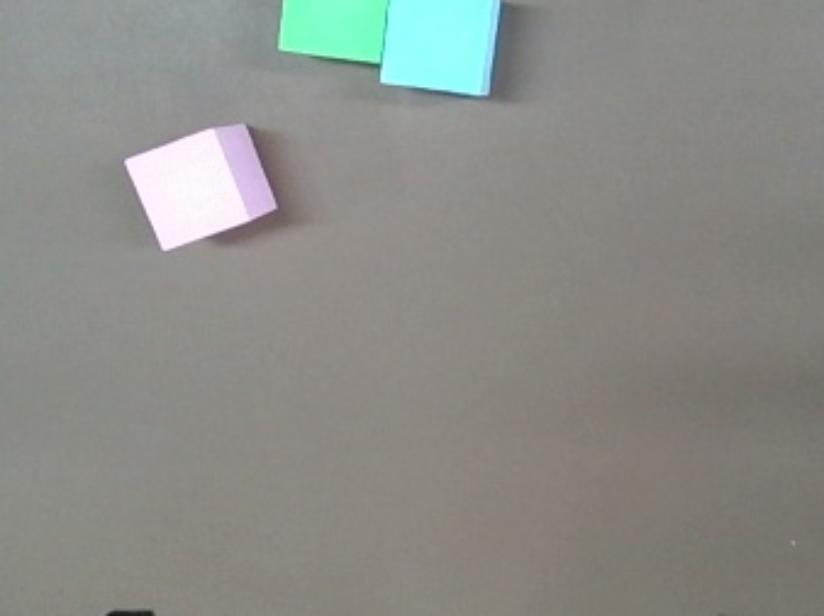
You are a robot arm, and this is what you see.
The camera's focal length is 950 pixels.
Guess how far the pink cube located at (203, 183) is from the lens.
0.571 metres
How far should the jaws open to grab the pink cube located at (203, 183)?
0.077 metres
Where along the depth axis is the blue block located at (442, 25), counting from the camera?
0.538 metres
